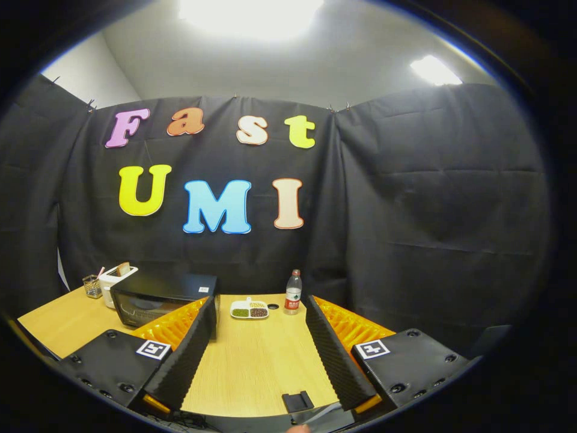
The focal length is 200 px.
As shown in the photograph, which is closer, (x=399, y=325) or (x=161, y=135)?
(x=399, y=325)

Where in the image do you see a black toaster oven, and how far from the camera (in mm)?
(163, 297), 422 mm

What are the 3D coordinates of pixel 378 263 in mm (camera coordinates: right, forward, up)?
(435, 844, -248)

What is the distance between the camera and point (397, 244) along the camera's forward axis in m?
0.785

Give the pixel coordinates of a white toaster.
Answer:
[116,279]

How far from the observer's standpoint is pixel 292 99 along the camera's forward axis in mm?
1502

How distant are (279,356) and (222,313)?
32.5 centimetres

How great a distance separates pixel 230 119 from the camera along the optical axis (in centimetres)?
107.5

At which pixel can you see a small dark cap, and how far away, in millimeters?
(273, 306), 727 millimeters

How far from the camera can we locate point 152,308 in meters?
0.413

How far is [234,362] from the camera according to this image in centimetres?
36.4

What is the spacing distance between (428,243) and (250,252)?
0.870 meters

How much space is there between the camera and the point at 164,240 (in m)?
0.882

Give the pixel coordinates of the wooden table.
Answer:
(248,361)

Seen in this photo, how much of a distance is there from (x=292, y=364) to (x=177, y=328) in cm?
48.2

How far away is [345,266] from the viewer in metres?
1.028

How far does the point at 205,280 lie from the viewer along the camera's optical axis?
61.2 centimetres

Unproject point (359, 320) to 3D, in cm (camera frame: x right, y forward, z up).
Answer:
(4.6, 10.0, -7.2)

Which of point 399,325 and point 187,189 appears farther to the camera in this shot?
point 187,189

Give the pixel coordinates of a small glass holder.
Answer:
[92,286]

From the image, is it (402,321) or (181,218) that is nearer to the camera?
(402,321)

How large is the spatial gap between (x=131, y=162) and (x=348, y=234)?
1350mm
